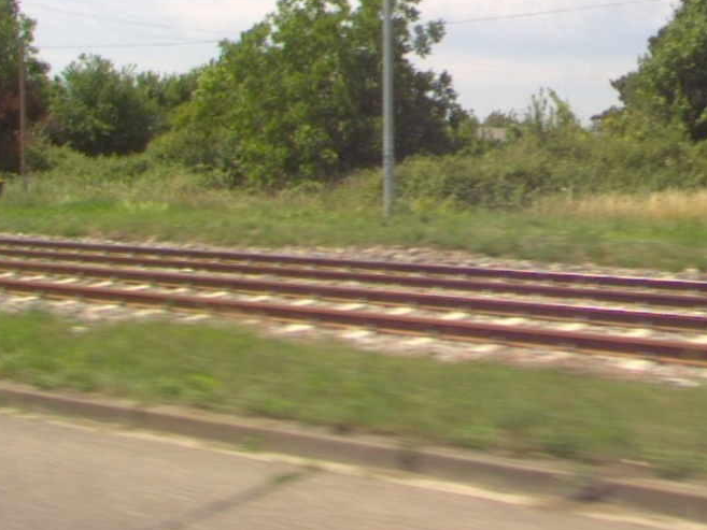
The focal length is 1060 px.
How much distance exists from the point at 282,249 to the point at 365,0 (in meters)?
23.5

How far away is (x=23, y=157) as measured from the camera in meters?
50.9

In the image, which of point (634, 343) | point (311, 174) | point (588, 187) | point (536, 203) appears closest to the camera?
point (634, 343)

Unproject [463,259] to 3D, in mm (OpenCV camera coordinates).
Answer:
(1583, -76, 15031)

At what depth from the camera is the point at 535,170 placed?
3261cm

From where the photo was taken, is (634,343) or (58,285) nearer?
(634,343)

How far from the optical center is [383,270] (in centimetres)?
1480

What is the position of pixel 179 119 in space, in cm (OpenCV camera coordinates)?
(-851, -703, 5431)

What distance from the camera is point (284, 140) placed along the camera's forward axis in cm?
4077

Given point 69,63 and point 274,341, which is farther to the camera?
point 69,63

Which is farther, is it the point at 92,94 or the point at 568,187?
the point at 92,94

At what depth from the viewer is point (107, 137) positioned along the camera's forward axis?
56008 millimetres

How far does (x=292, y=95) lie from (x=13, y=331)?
100 feet

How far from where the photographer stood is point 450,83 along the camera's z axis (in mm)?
39587

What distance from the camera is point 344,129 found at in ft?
123

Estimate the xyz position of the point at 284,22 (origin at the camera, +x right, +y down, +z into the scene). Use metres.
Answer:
(-2.42, -8.50, 38.66)

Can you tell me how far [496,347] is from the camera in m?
7.95

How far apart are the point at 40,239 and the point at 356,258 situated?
286 inches

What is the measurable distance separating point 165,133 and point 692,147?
30485mm

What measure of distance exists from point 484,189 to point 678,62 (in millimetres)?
15998

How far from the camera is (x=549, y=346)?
8.26m

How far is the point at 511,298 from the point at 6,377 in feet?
17.3

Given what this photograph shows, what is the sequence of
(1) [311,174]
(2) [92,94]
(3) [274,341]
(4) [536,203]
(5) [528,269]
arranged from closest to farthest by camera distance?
(3) [274,341] → (5) [528,269] → (4) [536,203] → (1) [311,174] → (2) [92,94]
